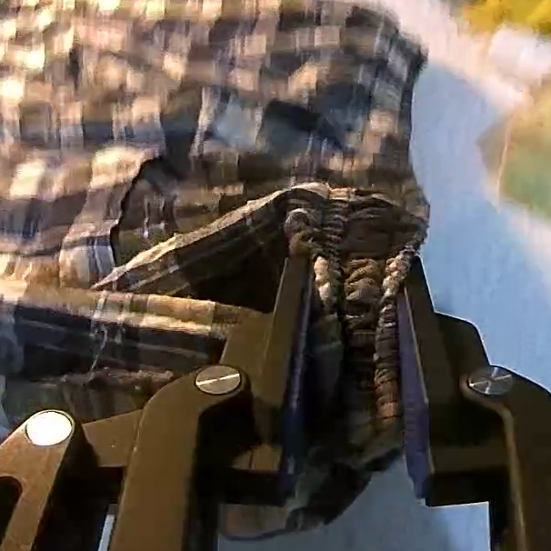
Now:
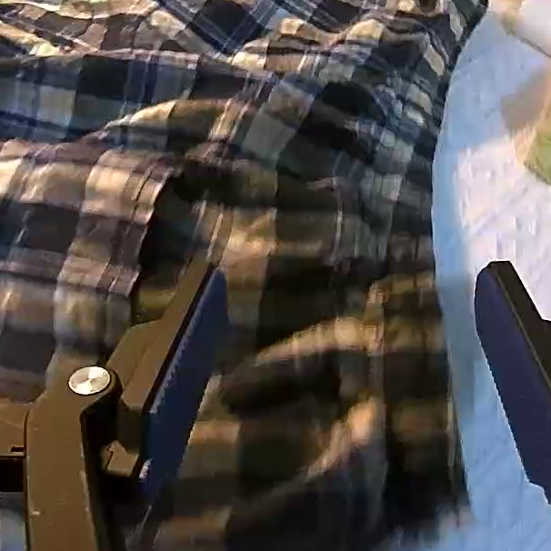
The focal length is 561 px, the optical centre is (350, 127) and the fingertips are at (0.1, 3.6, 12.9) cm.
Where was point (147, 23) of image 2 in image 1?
[132, 98]
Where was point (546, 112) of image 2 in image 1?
[509, 142]
